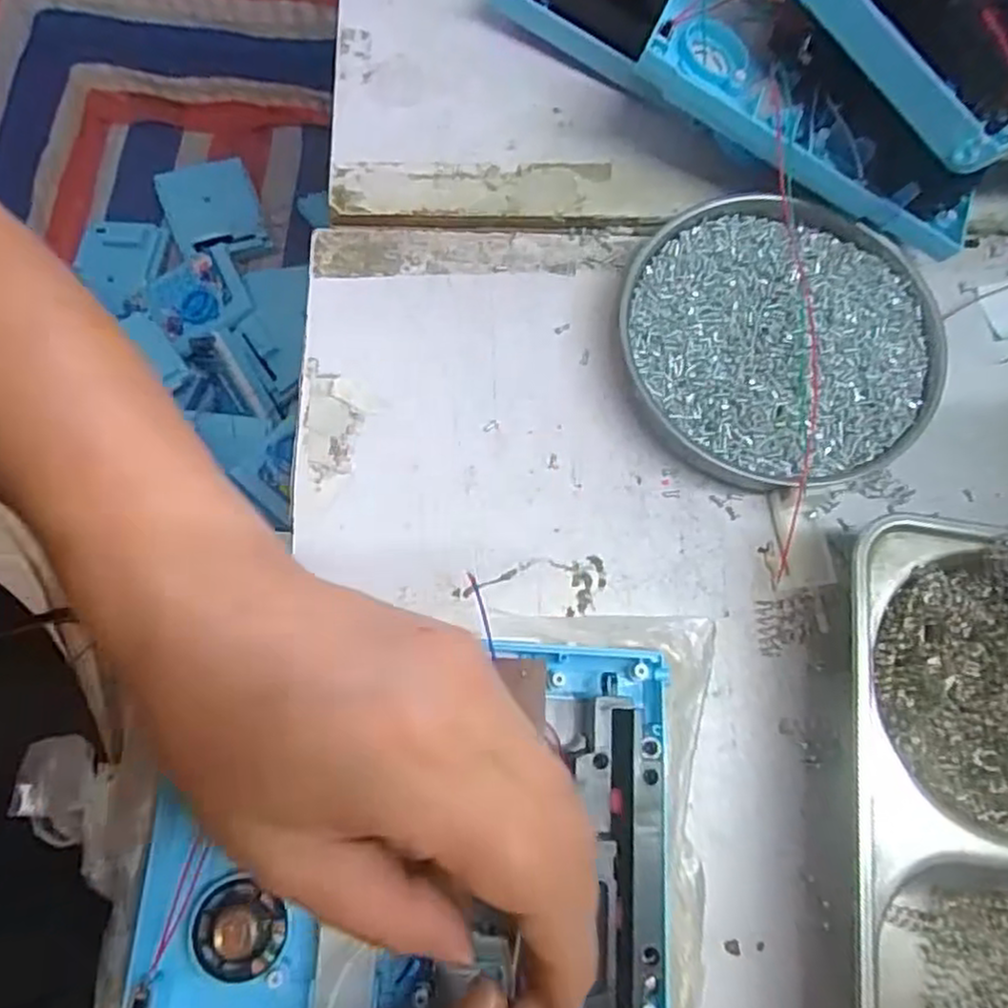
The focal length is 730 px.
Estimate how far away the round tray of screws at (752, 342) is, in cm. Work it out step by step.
Edges: (619, 342), (946, 342)
Actual span: about 14.5 cm
Span in pixels = 946 - 619 = 327 px
Distance = focal length * actual span / span in pixels = 730 * 14.5 / 327 = 32.4 cm
